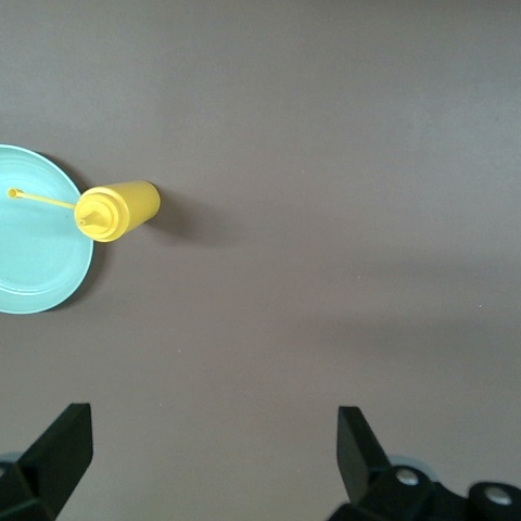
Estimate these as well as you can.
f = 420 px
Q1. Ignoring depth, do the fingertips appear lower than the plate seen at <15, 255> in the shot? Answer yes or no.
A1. Yes

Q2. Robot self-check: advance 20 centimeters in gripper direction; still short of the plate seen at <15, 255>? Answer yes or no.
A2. Yes

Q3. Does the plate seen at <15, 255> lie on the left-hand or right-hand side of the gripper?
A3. Left

